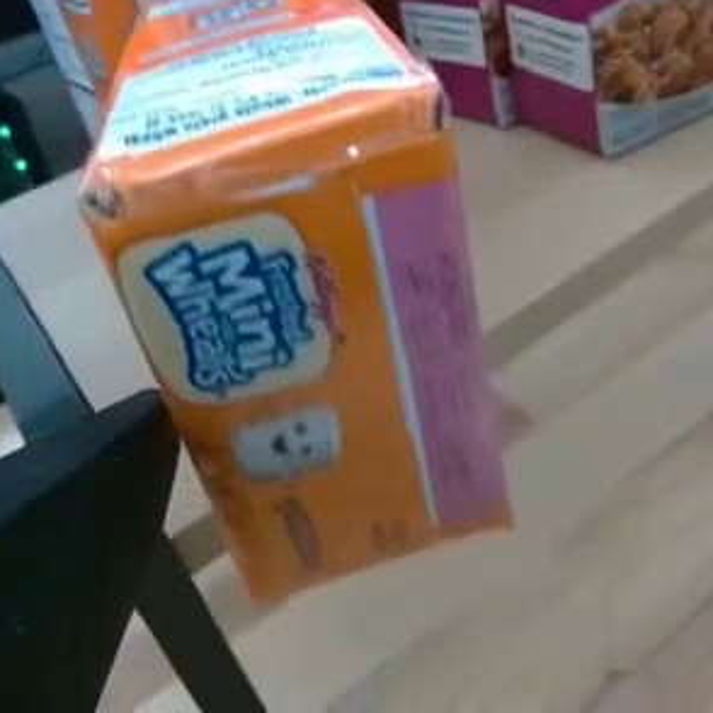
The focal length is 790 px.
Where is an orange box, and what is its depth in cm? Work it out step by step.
Position in the image: (272, 204)
Opposite edges: (134, 327), (462, 220)
Span in the image = √((462 - 134)² + (327 - 220)²) = 345 px
Real span ≈ 3.9 cm
Distance = focal length × real span / span in the image = 790 × 3.9 / 345 = 8.9 cm
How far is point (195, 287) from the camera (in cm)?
8.8
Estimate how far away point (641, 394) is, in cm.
34.1
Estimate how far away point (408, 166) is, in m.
0.086
